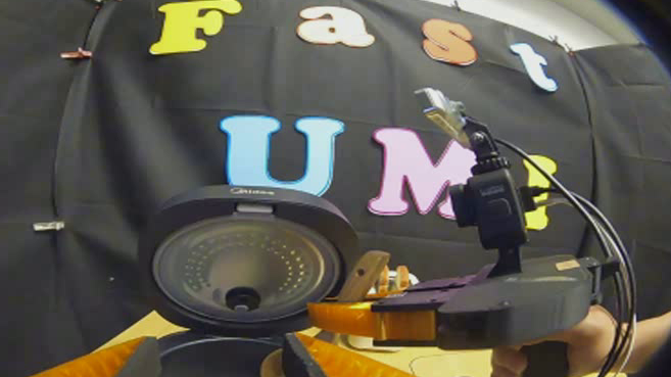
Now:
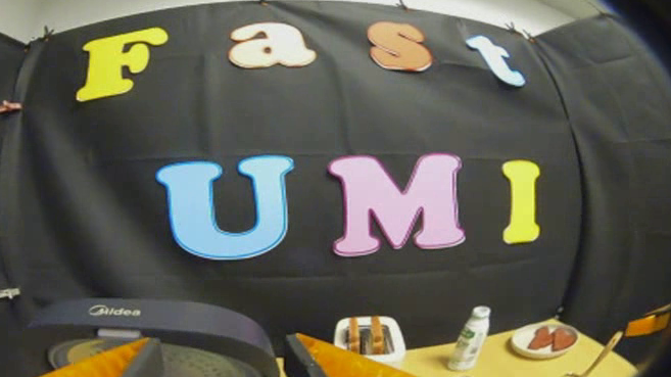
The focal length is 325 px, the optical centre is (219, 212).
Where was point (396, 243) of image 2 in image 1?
[422, 209]
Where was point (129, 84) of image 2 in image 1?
[202, 44]
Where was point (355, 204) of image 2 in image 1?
[393, 170]
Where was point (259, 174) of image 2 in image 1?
[313, 132]
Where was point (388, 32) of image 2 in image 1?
[441, 28]
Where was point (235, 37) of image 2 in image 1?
[304, 15]
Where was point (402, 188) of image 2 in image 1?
[434, 162]
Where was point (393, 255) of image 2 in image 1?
[418, 220]
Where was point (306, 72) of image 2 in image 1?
[364, 52]
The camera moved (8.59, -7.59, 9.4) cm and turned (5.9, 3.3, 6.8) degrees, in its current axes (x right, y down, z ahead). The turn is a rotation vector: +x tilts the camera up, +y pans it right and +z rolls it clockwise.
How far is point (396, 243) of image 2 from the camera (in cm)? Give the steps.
Same point in image 1: (422, 209)
Lens distortion: too large to triangulate
Depth by eye ≈ 72.4 cm
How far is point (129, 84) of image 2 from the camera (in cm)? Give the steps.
Same point in image 1: (202, 44)
Lens distortion: too large to triangulate
Depth by eye ≈ 86.2 cm
